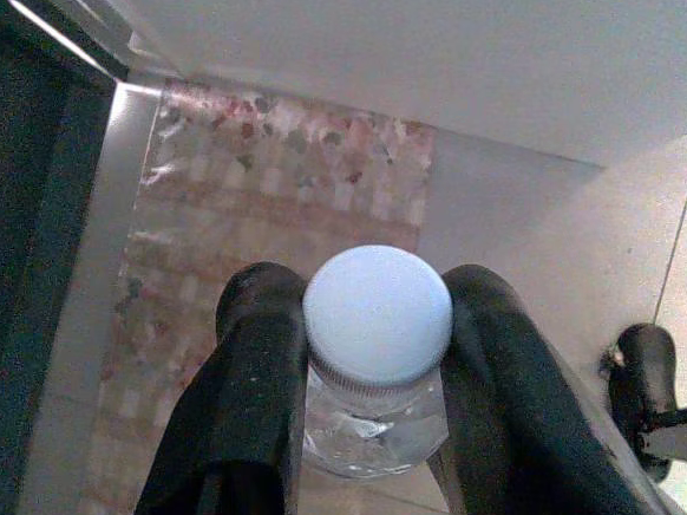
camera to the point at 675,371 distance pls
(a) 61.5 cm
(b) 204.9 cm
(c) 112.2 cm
(a) 61.5 cm
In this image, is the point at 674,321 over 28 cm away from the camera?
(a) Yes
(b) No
(a) Yes
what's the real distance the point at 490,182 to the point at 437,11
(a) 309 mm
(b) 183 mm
(a) 309 mm
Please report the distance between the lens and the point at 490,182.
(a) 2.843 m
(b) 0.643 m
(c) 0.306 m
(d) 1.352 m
(b) 0.643 m
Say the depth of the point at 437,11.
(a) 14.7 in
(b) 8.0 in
(a) 14.7 in
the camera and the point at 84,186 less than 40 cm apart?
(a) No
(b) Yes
(a) No
